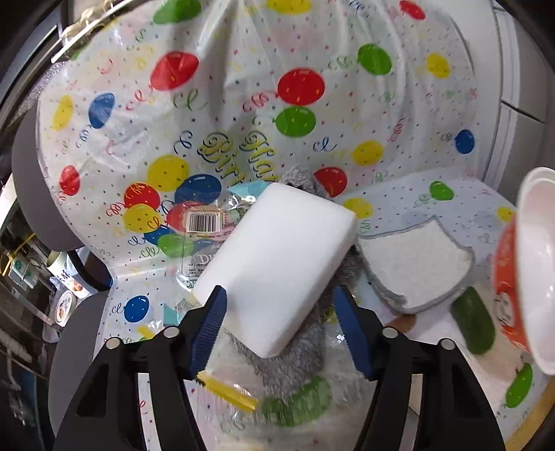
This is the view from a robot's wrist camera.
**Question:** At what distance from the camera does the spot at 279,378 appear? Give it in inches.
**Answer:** 4.6 in

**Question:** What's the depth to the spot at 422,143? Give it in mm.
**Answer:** 236 mm

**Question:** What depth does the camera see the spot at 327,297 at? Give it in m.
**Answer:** 0.159 m

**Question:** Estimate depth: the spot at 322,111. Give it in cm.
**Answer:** 19.4 cm

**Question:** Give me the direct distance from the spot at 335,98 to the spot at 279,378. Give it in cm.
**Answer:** 25.5 cm

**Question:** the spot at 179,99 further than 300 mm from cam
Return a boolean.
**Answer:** false

